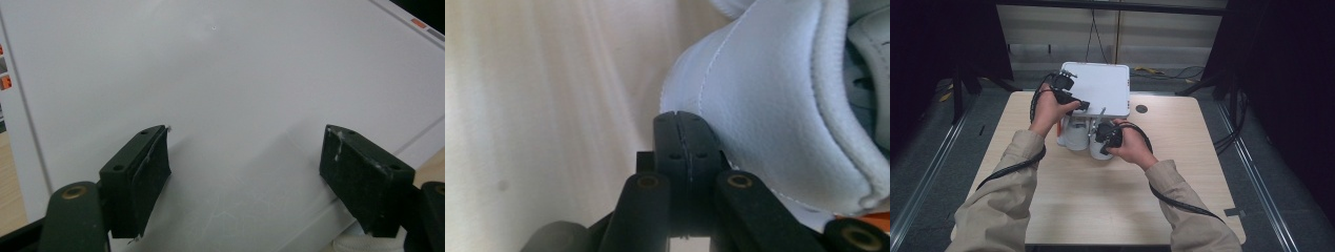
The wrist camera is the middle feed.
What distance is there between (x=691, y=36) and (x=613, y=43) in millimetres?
49

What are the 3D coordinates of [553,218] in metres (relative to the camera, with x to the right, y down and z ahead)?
(-0.068, 0.055, 0.168)

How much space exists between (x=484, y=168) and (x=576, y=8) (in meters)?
0.11

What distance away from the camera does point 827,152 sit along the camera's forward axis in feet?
0.24

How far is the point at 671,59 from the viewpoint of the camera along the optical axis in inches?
7.08

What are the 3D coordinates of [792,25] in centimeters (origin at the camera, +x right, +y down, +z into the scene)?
(3.2, -2.6, 7.5)

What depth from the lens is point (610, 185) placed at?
173 millimetres

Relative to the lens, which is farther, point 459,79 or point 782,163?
point 459,79

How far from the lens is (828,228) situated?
6.1cm

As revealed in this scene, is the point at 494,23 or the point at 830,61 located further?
the point at 494,23

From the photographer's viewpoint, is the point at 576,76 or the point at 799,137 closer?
the point at 799,137

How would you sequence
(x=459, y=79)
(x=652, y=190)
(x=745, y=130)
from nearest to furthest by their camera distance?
(x=652, y=190) → (x=745, y=130) → (x=459, y=79)

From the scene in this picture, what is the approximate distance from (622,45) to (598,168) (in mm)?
77

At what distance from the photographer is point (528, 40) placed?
0.17m

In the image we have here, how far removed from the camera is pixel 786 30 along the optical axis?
0.08m

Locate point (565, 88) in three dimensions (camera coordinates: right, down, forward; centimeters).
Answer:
(-6.2, -2.3, 17.0)

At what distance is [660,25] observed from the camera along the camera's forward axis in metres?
0.18

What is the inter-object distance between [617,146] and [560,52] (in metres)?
0.07

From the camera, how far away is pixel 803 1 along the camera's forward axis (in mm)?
76

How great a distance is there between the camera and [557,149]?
16.9 cm

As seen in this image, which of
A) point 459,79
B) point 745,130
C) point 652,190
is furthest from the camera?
point 459,79

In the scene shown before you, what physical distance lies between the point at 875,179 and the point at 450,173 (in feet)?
0.65

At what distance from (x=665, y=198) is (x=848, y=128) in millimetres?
47
